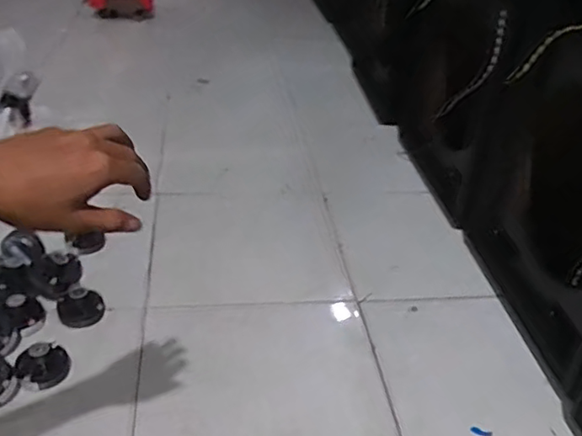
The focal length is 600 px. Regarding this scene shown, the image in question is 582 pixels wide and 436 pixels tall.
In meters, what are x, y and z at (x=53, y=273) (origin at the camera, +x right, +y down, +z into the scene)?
(-0.413, 0.097, 1.060)

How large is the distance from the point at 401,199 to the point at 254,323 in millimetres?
541

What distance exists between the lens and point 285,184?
148.4 cm

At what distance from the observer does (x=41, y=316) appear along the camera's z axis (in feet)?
3.381

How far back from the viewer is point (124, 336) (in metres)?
1.023

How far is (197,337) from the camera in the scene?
1042mm

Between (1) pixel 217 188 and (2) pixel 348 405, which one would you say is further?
(1) pixel 217 188

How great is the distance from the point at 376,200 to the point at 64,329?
756mm

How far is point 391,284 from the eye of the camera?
1313 millimetres

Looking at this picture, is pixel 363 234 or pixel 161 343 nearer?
pixel 161 343

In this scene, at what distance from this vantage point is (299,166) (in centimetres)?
153.8

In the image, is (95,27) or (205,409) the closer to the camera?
(205,409)

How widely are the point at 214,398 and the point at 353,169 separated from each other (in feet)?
2.580

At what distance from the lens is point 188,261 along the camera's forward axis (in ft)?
4.058

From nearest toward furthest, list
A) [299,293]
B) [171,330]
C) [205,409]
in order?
[205,409] < [171,330] < [299,293]

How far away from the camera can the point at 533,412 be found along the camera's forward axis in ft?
3.151

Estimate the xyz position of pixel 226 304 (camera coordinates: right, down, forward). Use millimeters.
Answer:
(-121, 163, 1143)

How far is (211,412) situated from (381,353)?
1.043ft

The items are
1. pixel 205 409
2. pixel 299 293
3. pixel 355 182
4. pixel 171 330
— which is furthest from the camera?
pixel 355 182

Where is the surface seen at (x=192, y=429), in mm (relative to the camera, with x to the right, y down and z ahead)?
(-145, 313, 894)

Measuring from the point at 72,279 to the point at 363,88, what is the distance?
1115 millimetres

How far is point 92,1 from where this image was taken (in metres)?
2.166

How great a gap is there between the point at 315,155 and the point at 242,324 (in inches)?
24.65
